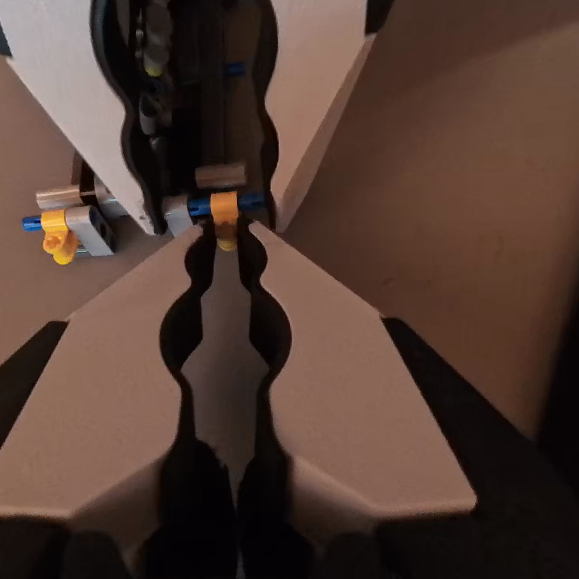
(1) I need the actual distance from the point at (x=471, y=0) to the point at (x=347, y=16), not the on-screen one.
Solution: Straight line: 121 mm.
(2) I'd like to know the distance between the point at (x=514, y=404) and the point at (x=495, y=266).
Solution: Straight line: 41 mm.
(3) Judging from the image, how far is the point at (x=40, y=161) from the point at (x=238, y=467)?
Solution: I'd say 136 mm.
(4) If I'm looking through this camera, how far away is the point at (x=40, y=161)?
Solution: Around 186 mm.
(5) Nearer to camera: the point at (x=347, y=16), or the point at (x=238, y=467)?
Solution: The point at (x=347, y=16) is closest.
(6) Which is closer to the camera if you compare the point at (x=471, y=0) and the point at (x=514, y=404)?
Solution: Looks like the point at (x=514, y=404).
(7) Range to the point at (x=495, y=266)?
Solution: Around 164 mm.
